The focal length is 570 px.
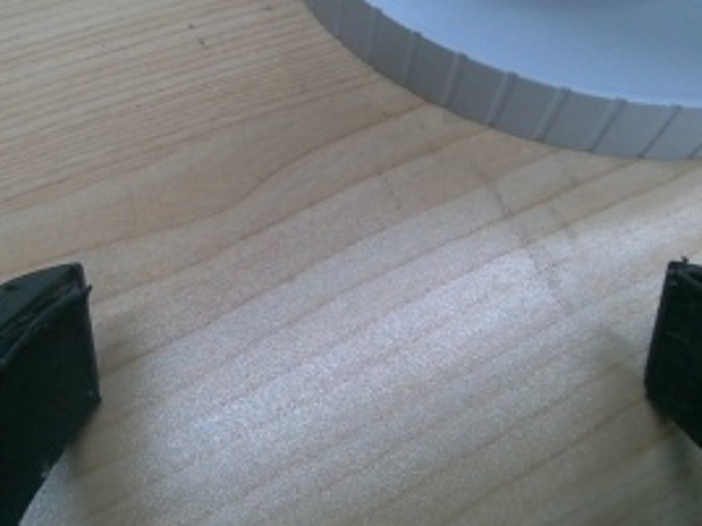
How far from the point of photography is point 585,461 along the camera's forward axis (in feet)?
0.414

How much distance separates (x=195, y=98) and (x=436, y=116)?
68mm

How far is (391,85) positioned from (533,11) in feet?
0.140

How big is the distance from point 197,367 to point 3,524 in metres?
0.059

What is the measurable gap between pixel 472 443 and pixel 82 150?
0.122 m

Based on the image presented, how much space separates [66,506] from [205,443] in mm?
30

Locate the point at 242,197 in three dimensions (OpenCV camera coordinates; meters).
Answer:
(-0.028, -0.017, 0.145)

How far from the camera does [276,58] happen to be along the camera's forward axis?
0.165m

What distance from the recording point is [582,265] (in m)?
0.146

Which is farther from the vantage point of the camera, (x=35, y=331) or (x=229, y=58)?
(x=229, y=58)

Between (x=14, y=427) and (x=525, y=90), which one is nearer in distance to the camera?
(x=14, y=427)

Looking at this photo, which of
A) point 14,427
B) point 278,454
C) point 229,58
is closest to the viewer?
point 14,427

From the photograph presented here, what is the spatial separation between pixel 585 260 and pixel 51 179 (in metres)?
0.138

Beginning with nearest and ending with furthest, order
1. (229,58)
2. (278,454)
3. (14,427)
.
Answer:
(14,427), (278,454), (229,58)

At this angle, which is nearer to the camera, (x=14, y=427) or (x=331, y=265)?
(x=14, y=427)

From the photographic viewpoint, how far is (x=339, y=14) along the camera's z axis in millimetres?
159

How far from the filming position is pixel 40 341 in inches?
2.95

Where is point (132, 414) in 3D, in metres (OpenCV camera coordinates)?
(-0.048, 0.033, 0.121)

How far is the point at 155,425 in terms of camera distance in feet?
0.395

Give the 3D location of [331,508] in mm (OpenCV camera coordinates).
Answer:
(-4, 51, 118)

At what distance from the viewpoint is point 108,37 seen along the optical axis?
0.536 ft

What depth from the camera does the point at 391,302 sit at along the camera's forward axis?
0.450ft

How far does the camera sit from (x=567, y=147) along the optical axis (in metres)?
0.159
